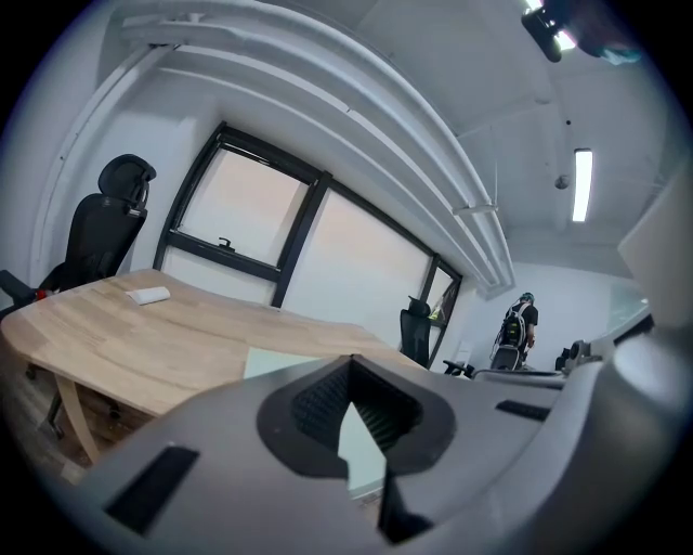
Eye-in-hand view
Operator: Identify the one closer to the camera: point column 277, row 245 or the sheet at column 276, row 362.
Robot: The sheet at column 276, row 362
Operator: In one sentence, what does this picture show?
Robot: It shows a wide-angle view over a grey gripper towards a wooden table in an office-like room, with a person in the background.
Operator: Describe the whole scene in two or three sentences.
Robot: A fisheye view shows a white-walled room with a light wooden table, black-framed windows and black office chairs. A grey gripper fills the foreground, and white pipes run along the ceiling near a bright strip light. In the background, a person wearing dark clothes and a pack on their back is facing away.
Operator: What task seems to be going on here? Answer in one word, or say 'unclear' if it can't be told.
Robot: Unclear
